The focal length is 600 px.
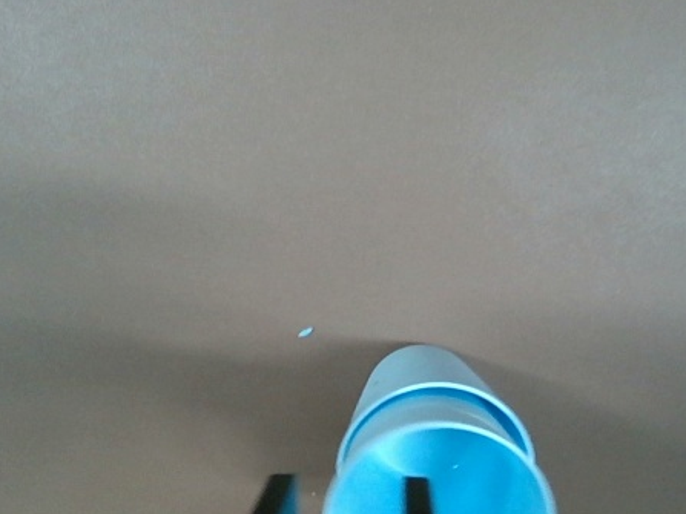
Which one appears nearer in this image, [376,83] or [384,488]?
[384,488]

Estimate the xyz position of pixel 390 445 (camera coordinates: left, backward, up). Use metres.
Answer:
(-0.022, -0.272, -0.088)

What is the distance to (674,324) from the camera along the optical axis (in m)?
0.289

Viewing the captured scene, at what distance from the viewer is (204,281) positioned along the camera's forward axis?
30.0 centimetres

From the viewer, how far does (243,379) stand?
30.4 centimetres

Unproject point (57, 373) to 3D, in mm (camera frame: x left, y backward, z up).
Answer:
(146, -310, -60)

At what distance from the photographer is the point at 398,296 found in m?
0.295

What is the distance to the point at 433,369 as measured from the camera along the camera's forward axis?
0.777ft

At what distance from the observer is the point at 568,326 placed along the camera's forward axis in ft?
0.958

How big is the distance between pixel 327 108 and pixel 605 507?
0.831 feet

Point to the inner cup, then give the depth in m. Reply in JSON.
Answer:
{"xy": [496, 493], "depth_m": 0.217}

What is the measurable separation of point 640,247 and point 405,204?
0.389 ft

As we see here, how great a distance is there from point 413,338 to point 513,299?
54 millimetres

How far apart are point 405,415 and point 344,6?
191 millimetres

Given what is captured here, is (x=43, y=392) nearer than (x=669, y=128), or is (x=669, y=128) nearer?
(x=669, y=128)

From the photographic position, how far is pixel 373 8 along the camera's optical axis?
0.281 metres

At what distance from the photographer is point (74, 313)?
1.002ft

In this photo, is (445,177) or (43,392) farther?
(43,392)
